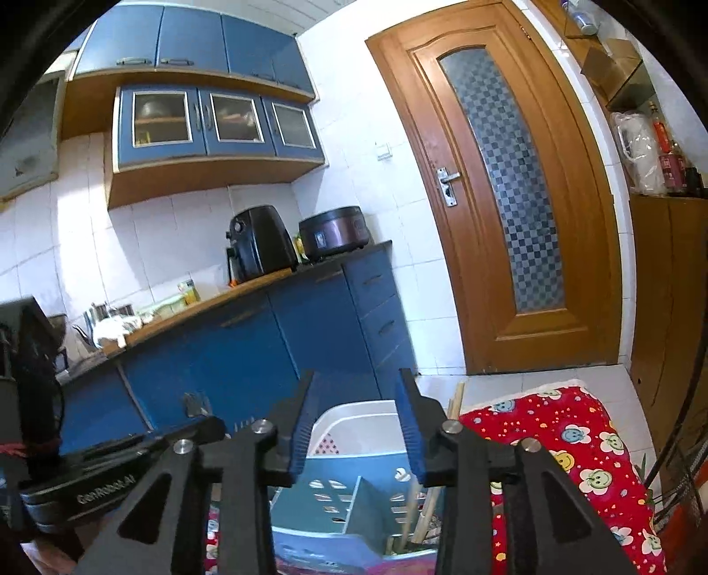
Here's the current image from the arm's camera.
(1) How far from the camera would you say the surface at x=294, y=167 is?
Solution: 50.4 inches, roughly.
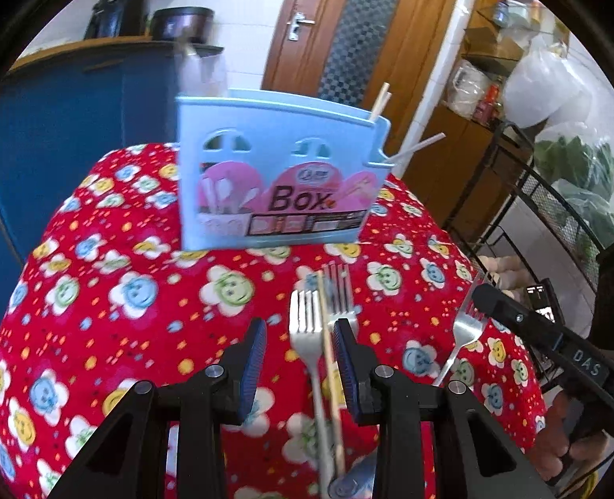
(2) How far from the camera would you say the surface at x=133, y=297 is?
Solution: 5.7 inches, roughly.
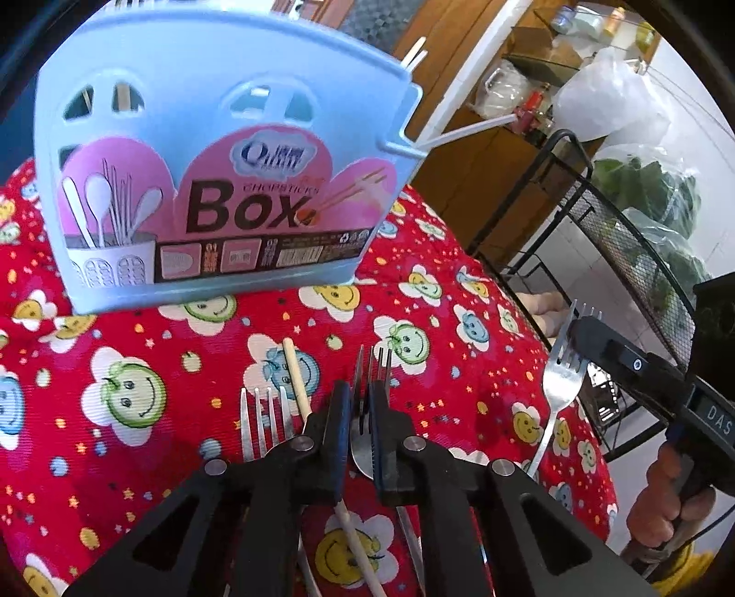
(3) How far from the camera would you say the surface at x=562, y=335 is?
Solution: 4.7 inches, roughly.
